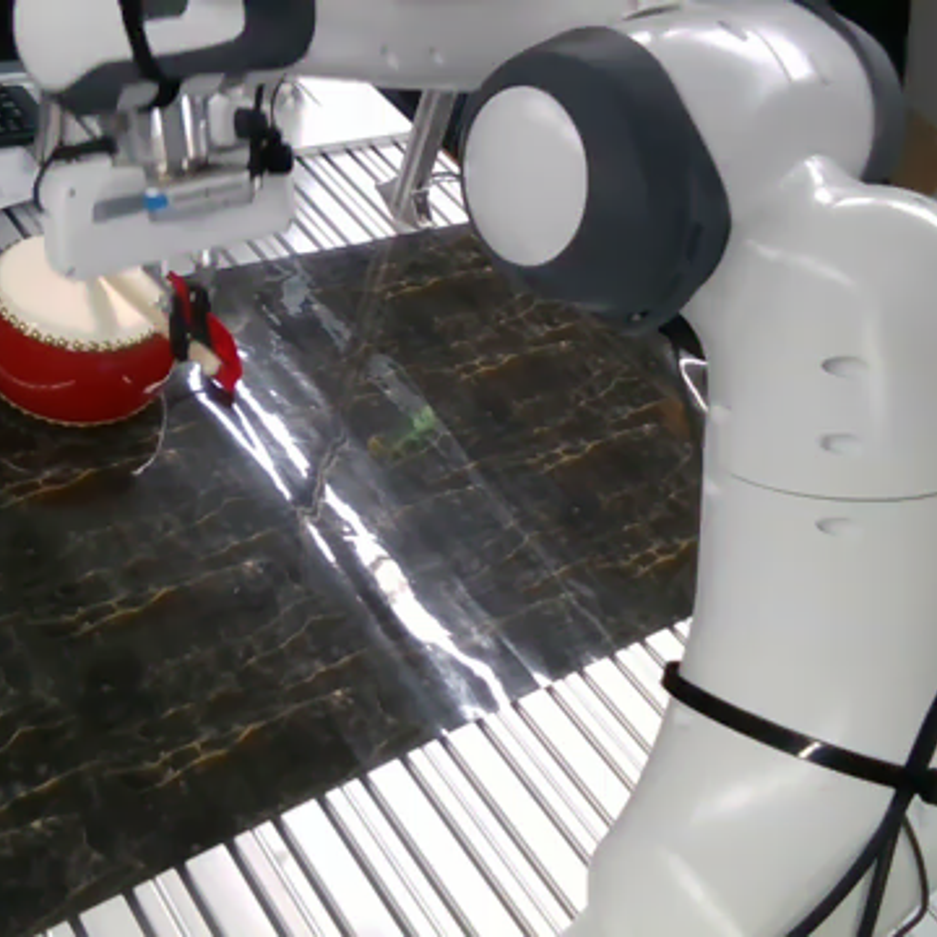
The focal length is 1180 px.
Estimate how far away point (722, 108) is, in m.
0.447
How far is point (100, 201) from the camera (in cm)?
85.7
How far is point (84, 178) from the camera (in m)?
0.847
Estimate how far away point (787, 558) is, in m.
0.468
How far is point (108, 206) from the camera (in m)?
0.865
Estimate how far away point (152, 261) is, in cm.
89.8
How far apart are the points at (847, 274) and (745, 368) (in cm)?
5.3
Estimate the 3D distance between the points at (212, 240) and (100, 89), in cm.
22.3
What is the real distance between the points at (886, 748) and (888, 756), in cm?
0.4
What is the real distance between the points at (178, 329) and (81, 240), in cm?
11.4
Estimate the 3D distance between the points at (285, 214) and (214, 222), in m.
0.063
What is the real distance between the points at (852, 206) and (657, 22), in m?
0.108
